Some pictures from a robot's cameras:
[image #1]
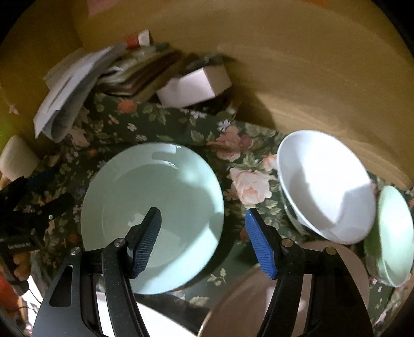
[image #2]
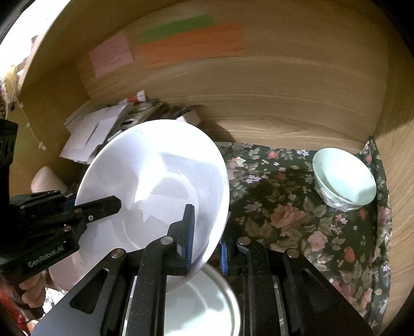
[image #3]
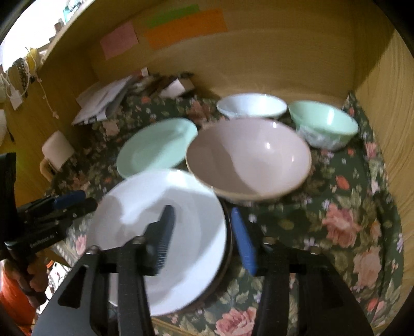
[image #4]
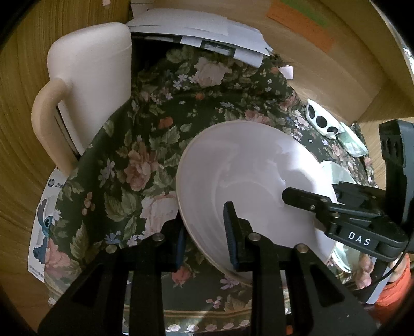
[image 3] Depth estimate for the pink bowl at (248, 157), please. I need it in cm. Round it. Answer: 24
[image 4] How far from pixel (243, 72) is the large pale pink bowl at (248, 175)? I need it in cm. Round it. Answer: 18
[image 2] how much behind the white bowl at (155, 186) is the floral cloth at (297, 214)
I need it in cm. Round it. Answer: 6
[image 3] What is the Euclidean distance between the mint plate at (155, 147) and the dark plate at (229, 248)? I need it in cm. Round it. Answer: 26
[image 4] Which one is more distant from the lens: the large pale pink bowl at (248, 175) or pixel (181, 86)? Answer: pixel (181, 86)
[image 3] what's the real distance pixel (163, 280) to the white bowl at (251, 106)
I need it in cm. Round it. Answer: 37
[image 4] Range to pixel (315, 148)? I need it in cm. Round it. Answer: 28
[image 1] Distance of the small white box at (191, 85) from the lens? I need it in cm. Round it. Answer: 15
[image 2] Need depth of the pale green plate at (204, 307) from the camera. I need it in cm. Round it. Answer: 15
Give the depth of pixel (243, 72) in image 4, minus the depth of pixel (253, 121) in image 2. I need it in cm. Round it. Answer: -9
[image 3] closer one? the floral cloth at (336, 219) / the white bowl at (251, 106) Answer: floral cloth
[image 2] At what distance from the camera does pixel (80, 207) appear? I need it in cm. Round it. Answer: 11
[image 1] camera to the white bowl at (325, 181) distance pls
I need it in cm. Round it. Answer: 17
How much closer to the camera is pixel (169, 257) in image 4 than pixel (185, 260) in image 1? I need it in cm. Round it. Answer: 7
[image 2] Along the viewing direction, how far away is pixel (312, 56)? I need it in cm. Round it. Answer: 17
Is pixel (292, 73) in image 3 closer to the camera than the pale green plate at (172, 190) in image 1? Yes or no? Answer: No
